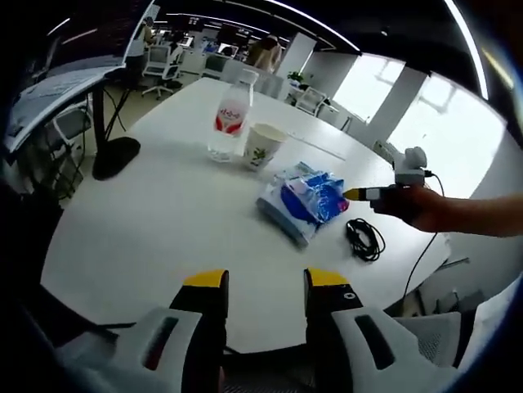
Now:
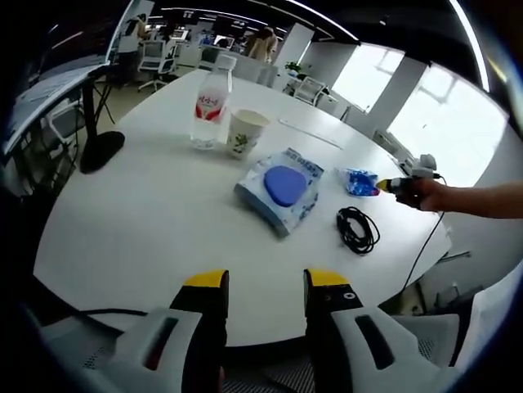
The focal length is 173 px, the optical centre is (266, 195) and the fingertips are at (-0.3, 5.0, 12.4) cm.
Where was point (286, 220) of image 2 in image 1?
[304, 232]
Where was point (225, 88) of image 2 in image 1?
[246, 102]
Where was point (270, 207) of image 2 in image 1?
[290, 220]
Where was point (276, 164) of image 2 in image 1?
[291, 178]
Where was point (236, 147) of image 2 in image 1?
[254, 161]
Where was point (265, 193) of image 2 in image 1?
[283, 206]
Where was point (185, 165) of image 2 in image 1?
[202, 176]
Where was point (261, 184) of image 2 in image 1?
[279, 197]
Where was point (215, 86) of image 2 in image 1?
[237, 100]
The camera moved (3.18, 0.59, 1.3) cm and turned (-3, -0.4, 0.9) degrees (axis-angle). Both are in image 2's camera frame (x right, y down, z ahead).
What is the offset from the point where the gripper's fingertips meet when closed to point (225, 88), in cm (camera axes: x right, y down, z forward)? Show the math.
In image 1: (246, 102)
Lens distortion: too large to triangulate
Depth by eye ≈ 22.5 cm
Right of the camera ≈ -6.4 cm
Down from the camera ≈ -16.4 cm
Offset = (right, down, depth) − fingertips = (-6.4, -16.4, 22.5) − (-0.3, 5.0, 12.4) = (-6.1, -21.4, 10.1) cm
Between the fingers? no
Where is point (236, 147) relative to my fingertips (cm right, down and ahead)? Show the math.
In image 1: (254, 161)
Lens distortion: too large to triangulate
Depth by eye ≈ 30.2 cm
Right of the camera ≈ -5.5 cm
Down from the camera ≈ -8.6 cm
Offset = (right, down, depth) − fingertips = (-5.5, -8.6, 30.2) − (-0.3, 5.0, 12.4) = (-5.2, -13.6, 17.8) cm
Between the fingers? no
